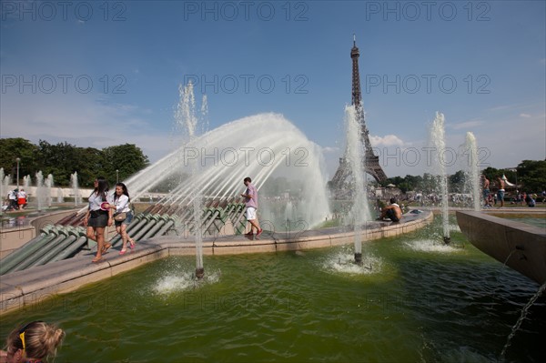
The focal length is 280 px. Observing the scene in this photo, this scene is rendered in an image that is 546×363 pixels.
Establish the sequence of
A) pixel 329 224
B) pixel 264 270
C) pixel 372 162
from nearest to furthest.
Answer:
1. pixel 264 270
2. pixel 329 224
3. pixel 372 162

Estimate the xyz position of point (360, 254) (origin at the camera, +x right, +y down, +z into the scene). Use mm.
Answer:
(2285, 1894, 7324)

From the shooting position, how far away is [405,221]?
1302 centimetres

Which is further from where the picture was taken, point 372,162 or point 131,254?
point 372,162

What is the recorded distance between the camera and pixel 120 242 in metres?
8.34

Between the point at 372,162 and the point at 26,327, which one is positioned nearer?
the point at 26,327

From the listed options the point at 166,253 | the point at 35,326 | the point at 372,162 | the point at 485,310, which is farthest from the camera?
the point at 372,162

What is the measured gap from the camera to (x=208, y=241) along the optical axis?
8.41 meters

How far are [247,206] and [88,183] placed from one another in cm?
7575

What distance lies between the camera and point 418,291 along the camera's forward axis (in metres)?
5.53

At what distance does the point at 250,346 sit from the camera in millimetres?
3723

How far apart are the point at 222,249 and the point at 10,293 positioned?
4595 mm

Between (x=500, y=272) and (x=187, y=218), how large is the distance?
1015 cm

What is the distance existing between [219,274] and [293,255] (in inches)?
96.1

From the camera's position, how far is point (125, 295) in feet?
17.2

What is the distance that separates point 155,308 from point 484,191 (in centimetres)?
2728

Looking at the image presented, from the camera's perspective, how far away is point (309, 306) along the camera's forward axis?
191 inches

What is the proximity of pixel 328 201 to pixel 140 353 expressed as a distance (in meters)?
23.8

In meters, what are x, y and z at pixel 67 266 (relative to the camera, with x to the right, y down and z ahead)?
(-4.30, 1.77, 5.90)

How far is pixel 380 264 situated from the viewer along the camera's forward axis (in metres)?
7.34

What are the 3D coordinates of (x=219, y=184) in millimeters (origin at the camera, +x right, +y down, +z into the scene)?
(-2832, 145, 14977)

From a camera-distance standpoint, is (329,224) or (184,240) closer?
(184,240)

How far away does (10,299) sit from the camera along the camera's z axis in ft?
14.4
